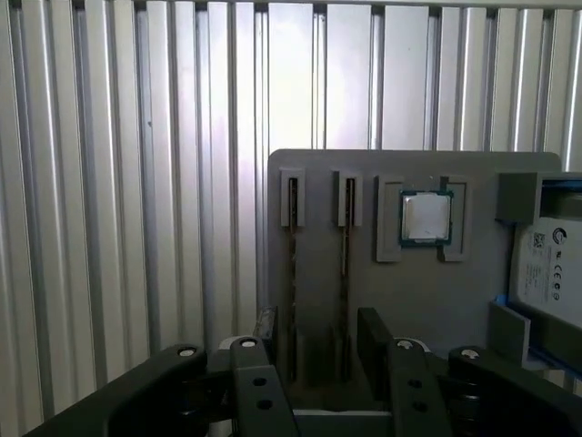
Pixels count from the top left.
[request] What's the z-distance of pixel (169, 115) from the camera in cm?
[reply] Depth: 24.1 centimetres.
[request] The hard drive at (547, 264) — depth in cm?
[reply] 21.5 centimetres.
[request] From this vantage point, how far off is the processor chip at (426, 219) in cm?
[reply] The camera is 23.6 centimetres from the processor chip at (426, 219).
[request] Of the ram at (293, 291) and pixel (181, 350), which lies nearer to the camera?
[reply] Pixel (181, 350), it seems.
[request] How much distance separates the camera from pixel (42, 81) in cm?
[reply] The camera is 23.5 centimetres from pixel (42, 81).
[request] Pixel (167, 277) is how far from the camera in cm?
[reply] Depth: 25.4 centimetres.
[request] Guess how far pixel (225, 124) is from the lens. I need it in cm.
[reply] Roughly 24.3 centimetres.
[request] what is distance of pixel (463, 135) to the camera
I need it in cm.
[reply] About 24.8 centimetres from the camera.
